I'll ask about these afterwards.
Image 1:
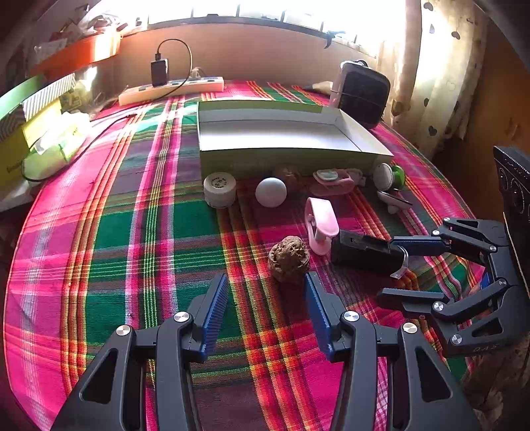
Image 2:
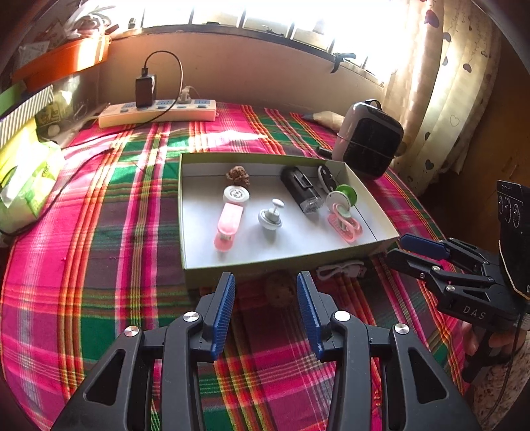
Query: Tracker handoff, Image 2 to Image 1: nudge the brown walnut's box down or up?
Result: Down
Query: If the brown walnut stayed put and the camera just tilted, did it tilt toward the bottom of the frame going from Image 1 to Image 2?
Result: Yes
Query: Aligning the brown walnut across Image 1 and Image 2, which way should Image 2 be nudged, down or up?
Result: Down
